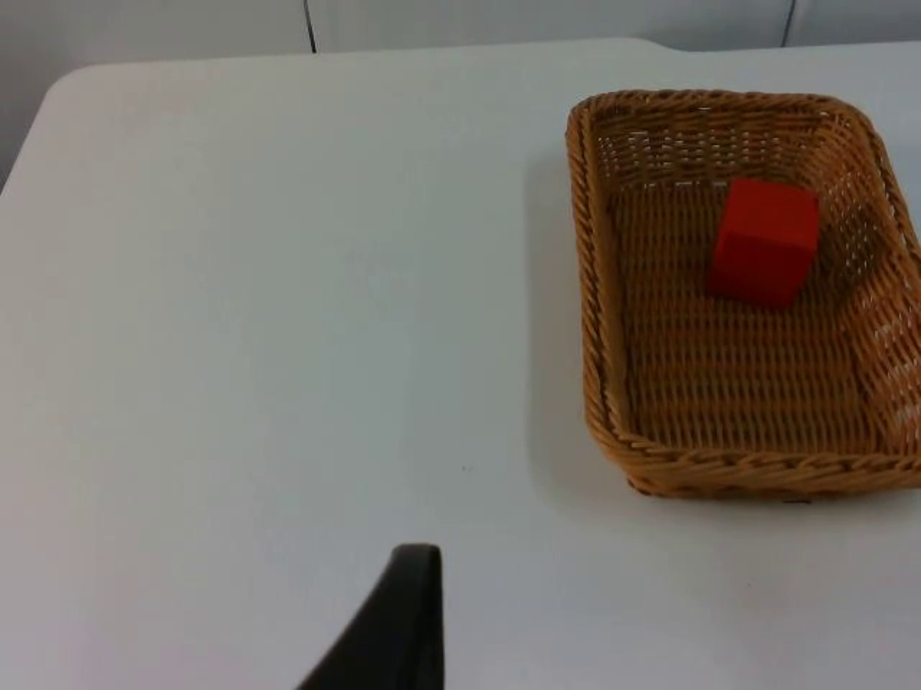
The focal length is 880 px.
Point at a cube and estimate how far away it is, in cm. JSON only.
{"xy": [766, 250], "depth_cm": 48.8}
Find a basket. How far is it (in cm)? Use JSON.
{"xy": [717, 396], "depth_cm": 48.1}
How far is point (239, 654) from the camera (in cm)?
40.2
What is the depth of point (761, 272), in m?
0.499
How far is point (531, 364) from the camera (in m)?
0.513
